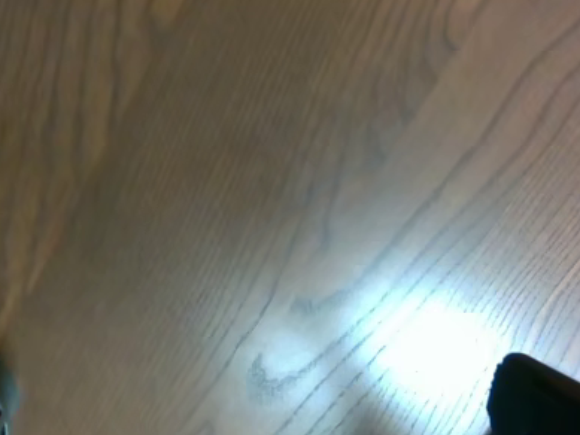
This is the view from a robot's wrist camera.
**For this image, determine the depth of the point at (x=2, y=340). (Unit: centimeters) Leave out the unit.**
36.2

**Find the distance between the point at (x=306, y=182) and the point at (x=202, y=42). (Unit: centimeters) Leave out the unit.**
12.3

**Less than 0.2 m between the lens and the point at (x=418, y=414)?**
no

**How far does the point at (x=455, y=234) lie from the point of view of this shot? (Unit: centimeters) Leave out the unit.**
37.7

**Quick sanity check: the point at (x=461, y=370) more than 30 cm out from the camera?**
yes

